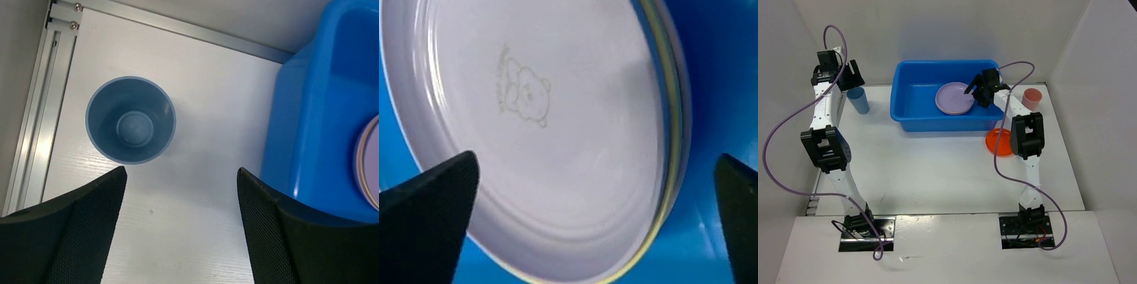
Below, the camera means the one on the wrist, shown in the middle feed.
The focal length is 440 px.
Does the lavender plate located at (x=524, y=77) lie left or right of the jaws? It's left for the lavender plate located at (x=524, y=77).
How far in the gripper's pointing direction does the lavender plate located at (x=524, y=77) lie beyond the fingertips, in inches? About 3.0 in.
